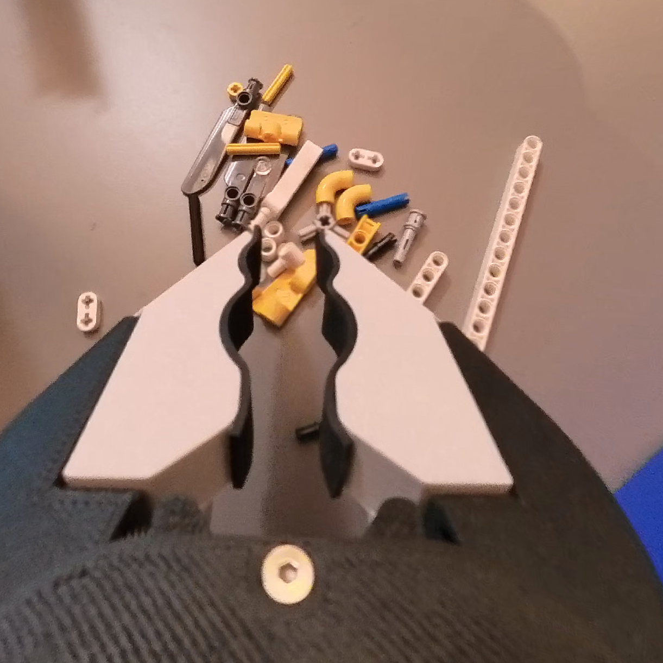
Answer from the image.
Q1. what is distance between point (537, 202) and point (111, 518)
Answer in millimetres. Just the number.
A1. 197

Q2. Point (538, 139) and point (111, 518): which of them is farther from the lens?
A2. point (538, 139)

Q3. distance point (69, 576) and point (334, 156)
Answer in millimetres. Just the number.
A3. 177

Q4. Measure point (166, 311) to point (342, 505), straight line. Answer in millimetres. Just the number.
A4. 104

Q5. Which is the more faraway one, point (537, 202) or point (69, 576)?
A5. point (537, 202)

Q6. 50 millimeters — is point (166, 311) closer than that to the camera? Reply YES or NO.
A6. NO

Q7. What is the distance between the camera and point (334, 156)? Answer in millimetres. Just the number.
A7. 189

